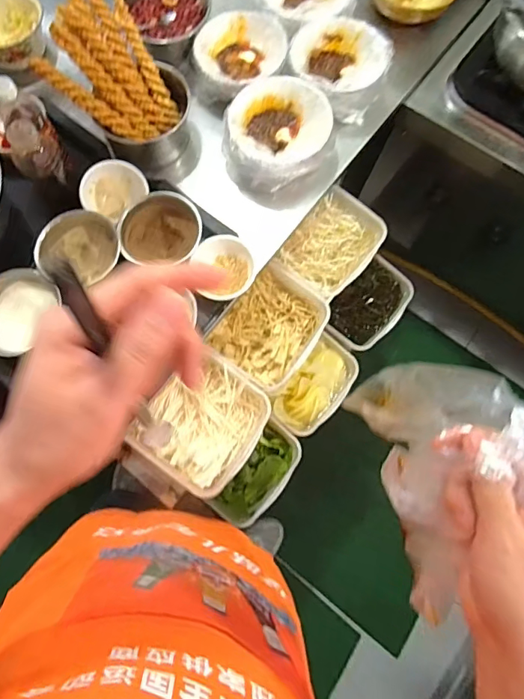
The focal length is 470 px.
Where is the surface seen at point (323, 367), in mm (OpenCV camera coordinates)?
(119, 29, 962)

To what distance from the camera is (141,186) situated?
2.546ft

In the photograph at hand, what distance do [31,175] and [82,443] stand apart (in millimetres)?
585

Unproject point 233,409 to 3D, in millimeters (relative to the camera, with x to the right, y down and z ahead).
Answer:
(-52, 100, 838)

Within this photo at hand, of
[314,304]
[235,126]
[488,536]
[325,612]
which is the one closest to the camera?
[488,536]

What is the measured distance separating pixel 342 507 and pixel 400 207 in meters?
0.934

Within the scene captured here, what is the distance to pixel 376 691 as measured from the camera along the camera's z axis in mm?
1381

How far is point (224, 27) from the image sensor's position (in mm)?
799

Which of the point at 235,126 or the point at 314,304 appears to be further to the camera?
the point at 314,304

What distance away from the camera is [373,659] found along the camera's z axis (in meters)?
1.400

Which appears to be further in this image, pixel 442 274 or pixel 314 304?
pixel 442 274

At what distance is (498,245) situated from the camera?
54.31 inches

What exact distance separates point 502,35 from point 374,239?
42.0 cm

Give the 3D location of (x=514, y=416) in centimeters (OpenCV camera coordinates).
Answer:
(16.3, 4.0, 32.9)

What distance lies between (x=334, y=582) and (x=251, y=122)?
128.0cm

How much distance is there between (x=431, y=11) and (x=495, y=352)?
3.317 feet

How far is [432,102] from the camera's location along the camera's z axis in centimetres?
96.4

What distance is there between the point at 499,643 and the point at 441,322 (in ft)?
4.642

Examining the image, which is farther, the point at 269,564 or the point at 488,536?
the point at 269,564

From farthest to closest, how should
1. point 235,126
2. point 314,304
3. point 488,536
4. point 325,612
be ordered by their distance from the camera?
point 325,612 > point 314,304 > point 235,126 > point 488,536

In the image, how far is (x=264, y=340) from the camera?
86.2 cm

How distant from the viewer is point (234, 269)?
2.493ft

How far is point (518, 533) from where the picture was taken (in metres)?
0.317
